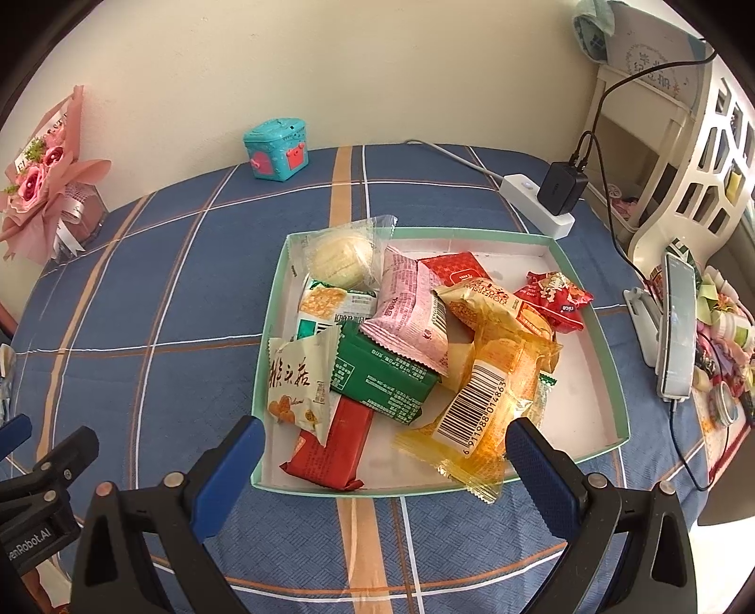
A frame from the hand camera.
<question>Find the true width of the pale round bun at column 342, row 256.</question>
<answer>That'd be about 0.051 m.</answer>
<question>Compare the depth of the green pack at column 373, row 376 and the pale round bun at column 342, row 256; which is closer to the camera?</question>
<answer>The green pack is nearer.</answer>
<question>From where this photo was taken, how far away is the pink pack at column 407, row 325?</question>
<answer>The pink pack at column 407, row 325 sits about 0.177 m away.</answer>
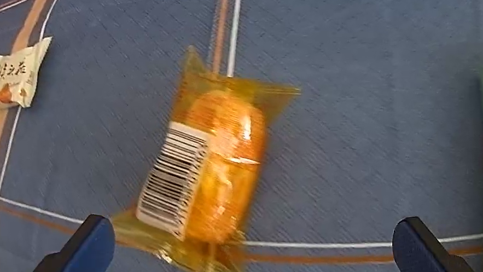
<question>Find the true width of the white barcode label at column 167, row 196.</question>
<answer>That'd be about 0.021 m.</answer>
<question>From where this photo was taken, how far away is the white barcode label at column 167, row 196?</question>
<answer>The white barcode label at column 167, row 196 sits about 0.143 m away.</answer>
